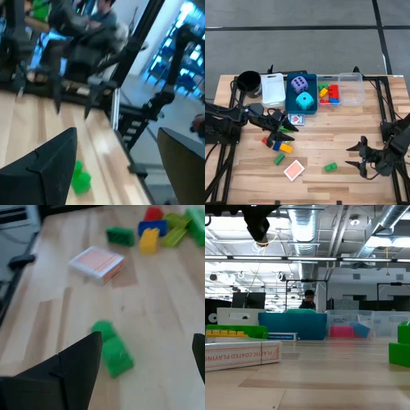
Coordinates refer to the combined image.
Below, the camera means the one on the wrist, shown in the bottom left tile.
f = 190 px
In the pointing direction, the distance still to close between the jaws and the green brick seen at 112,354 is 2.9 inches.
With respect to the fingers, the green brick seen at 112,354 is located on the left.
